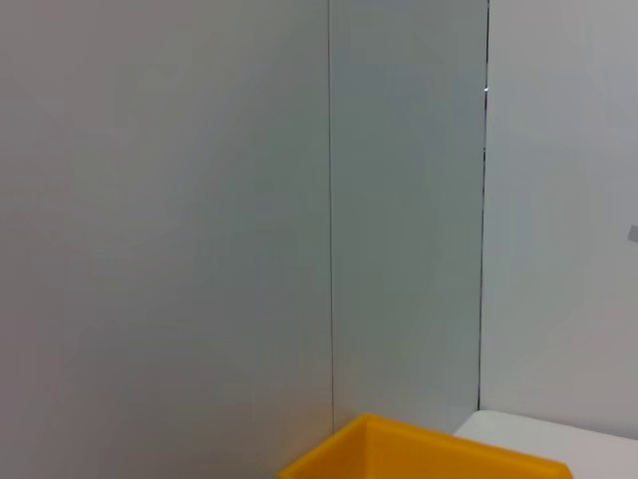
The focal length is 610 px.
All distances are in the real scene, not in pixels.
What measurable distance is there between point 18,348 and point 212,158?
161mm

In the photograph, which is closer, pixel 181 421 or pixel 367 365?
pixel 181 421

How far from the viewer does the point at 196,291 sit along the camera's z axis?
15.09 inches

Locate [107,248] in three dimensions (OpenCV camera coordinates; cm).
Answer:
(-10.9, 0.4, 32.4)

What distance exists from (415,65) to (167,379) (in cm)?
41.3

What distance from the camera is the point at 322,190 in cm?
49.6

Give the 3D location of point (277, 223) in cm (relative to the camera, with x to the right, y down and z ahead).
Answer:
(-2.6, -1.4, 44.8)

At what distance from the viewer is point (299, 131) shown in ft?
1.514

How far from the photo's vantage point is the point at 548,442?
2.584ft

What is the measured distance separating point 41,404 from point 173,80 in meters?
0.189

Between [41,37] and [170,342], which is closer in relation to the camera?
[41,37]

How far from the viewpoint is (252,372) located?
0.439 metres

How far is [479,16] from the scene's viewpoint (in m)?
0.764

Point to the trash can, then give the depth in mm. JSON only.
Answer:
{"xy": [428, 453], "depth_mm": 537}

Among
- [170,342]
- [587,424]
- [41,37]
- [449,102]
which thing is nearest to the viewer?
[41,37]

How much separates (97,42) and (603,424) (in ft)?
2.607

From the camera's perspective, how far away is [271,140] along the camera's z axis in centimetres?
43.4

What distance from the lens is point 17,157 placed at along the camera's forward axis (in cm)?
27.9
